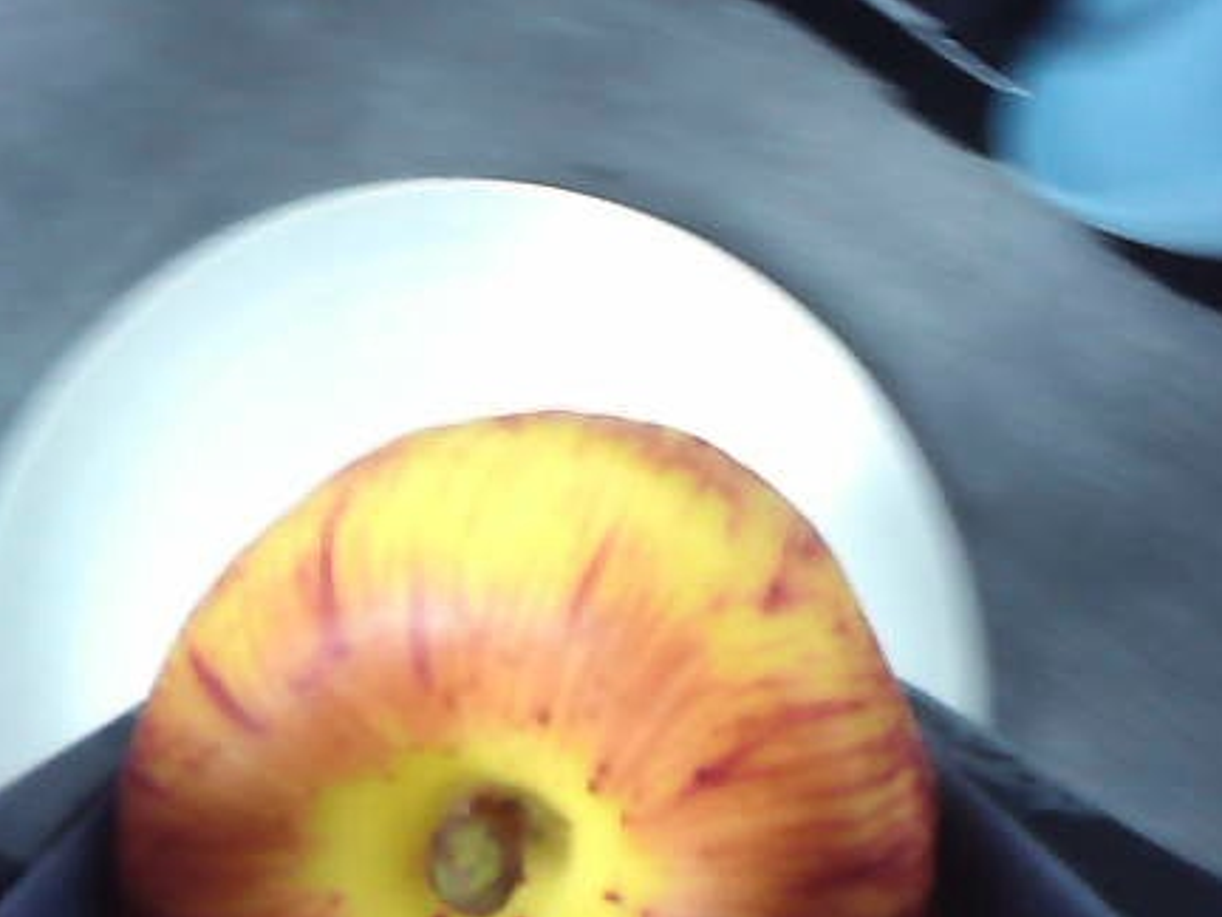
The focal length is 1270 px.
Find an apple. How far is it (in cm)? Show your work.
Position in the image: (530, 745)
Edges: (123, 781), (932, 781)
Size in the image = 932 − 123 = 809 px
Actual size ≈ 6.3 cm
Distance = focal length × actual size ÷ size in the image = 1270 × 6.3 ÷ 809 = 9.9 cm
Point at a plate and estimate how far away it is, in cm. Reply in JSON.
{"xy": [360, 315], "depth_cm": 28.0}
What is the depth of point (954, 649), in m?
0.238
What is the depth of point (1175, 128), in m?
0.183
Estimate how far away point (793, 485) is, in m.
0.256
